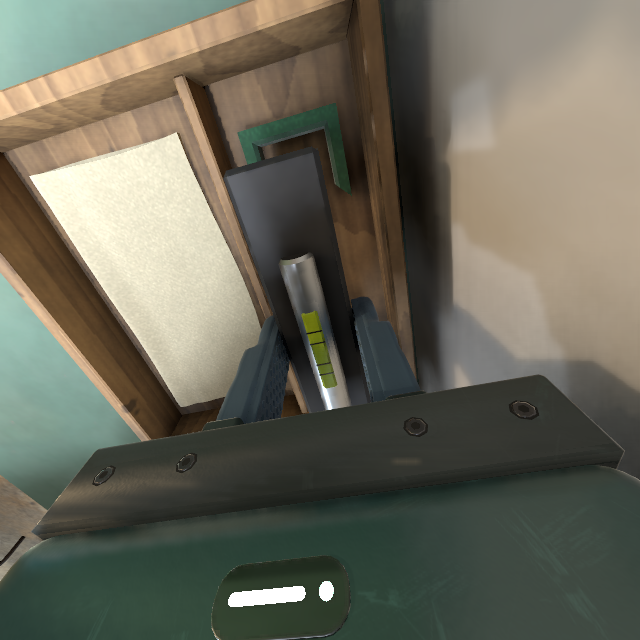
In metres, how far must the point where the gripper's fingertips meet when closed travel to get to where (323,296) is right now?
0.034

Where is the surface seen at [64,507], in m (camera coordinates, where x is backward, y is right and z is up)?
(-0.059, -0.054, -0.040)

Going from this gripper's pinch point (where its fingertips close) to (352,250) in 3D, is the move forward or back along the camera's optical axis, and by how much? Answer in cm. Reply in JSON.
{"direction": "forward", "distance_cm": 4.6}

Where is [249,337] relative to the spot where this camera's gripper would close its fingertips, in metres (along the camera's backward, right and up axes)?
(-0.078, -0.059, -0.014)

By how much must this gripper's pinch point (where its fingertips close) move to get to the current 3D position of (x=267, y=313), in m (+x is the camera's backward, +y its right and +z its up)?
(-0.040, -0.037, 0.006)

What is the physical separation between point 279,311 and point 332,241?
0.039m

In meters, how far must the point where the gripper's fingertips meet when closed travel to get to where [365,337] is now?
0.045

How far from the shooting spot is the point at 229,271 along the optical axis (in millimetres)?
203

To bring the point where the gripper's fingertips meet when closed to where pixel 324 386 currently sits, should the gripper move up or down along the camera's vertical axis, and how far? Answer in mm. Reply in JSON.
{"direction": "down", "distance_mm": 32}

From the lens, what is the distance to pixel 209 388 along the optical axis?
0.847 ft

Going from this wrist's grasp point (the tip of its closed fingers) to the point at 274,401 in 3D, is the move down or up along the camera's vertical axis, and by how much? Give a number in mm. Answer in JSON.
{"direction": "down", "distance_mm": 30}

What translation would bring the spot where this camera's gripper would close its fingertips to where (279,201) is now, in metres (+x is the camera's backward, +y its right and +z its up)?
(0.049, -0.015, 0.045)

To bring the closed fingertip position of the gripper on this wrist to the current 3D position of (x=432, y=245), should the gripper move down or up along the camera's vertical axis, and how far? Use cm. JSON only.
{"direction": "up", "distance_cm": 4.5}

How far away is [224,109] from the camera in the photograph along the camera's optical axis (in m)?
0.159

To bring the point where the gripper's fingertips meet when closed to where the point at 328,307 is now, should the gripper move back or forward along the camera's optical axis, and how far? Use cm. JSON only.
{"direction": "back", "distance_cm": 2.8}

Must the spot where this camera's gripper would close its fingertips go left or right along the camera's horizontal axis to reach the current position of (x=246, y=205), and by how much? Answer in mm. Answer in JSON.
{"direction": "left", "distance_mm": 28}

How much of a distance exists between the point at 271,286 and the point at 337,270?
29 millimetres

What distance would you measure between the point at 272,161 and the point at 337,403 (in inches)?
4.40

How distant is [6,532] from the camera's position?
1.863 m

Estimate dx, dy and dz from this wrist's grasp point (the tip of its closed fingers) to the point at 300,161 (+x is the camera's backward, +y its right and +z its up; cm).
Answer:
(5.5, -0.7, 5.7)
